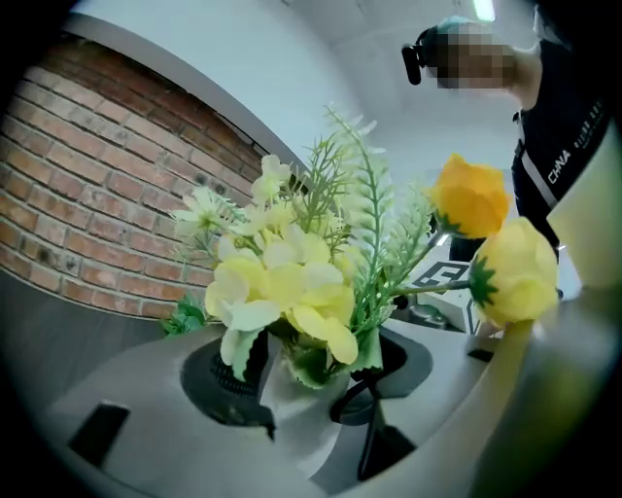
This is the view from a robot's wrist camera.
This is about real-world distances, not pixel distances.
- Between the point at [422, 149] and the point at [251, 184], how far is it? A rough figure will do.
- 173 cm
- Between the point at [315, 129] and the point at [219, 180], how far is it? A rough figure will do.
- 52 cm
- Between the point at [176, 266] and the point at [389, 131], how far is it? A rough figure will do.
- 230 cm
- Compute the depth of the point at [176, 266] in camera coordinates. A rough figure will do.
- 33 cm
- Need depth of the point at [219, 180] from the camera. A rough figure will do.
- 42 cm
